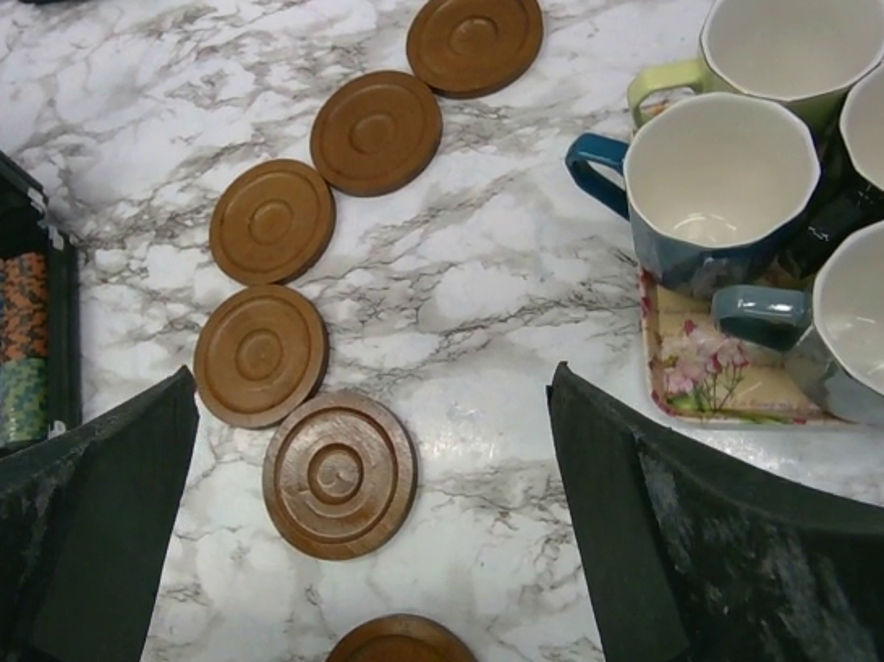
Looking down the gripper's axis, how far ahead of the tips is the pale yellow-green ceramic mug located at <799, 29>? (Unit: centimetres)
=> 23.5 cm
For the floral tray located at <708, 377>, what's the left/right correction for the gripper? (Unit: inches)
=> 7.6 in right
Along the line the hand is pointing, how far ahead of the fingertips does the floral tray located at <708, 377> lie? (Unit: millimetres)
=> 127 mm
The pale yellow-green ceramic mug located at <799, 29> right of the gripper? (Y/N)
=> Y
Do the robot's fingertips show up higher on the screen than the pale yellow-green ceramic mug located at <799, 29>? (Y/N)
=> N
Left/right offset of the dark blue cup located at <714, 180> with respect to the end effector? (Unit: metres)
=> 0.168 m right
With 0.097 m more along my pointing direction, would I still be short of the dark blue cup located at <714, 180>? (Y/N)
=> Y
